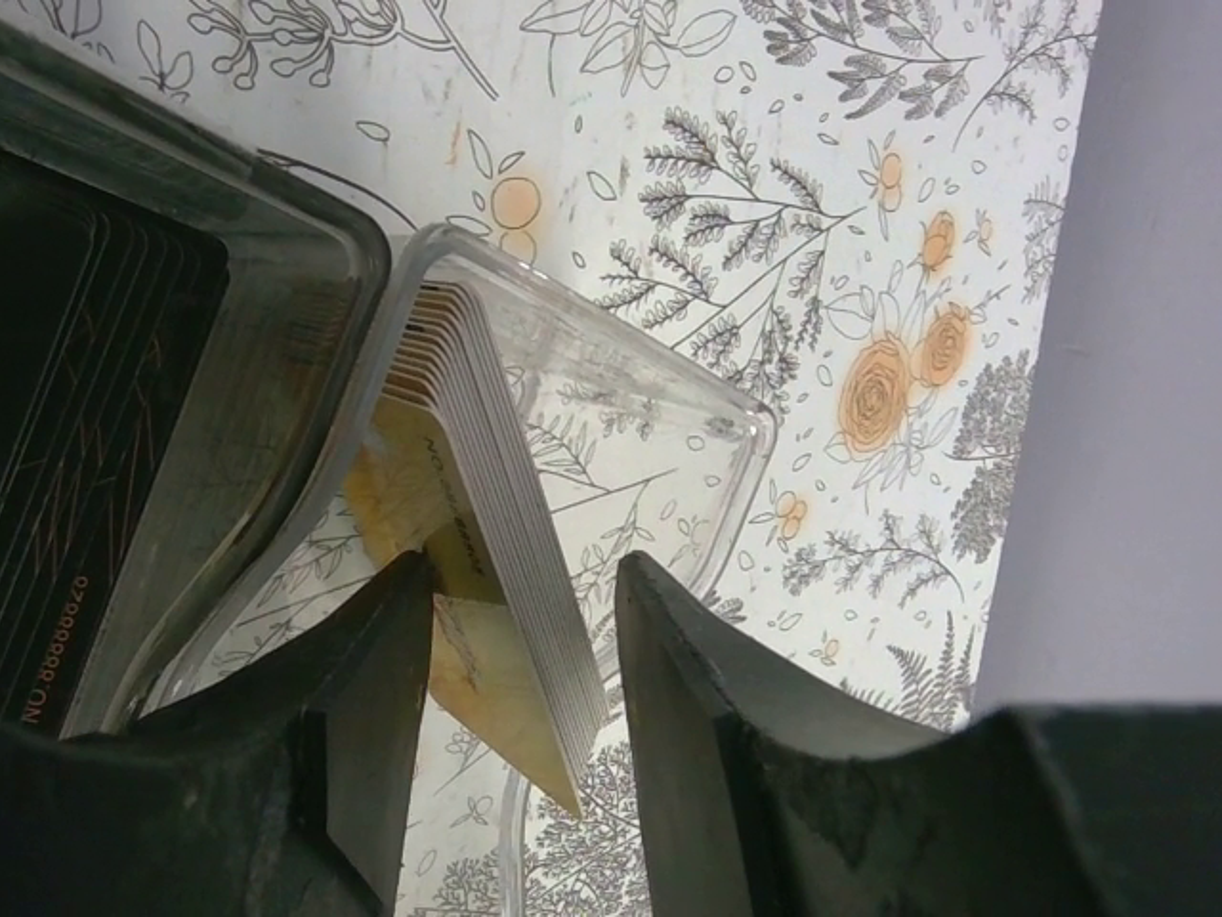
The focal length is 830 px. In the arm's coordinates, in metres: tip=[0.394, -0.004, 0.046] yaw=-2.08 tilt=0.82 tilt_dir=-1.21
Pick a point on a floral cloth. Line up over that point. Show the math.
Floral cloth: pixel (774, 167)
Going straight down, the gripper lands at: (522, 569)
Gap right in the image ≈ 0.111 m
Gap up in the image ≈ 0.074 m
Image right, in the arm's axes = (cos(yaw), sin(yaw)) = (cos(-2.08), sin(-2.08)) = (-0.487, -0.873)
Image up, in the arm's axes = (-sin(yaw), cos(yaw)) = (0.873, -0.487)
Move = gap right · image right + gap up · image up = 0.111 · (-0.487, -0.873) + 0.074 · (0.873, -0.487) = (0.011, -0.133) m
Goal = tip + move = (0.394, -0.004) + (0.011, -0.133) = (0.405, -0.137) m
Distance to move = √(0.011² + (-0.133)²) = 0.133 m
Lined up already (within 0.02 m)? 0.133 ≥ 0.02, so no
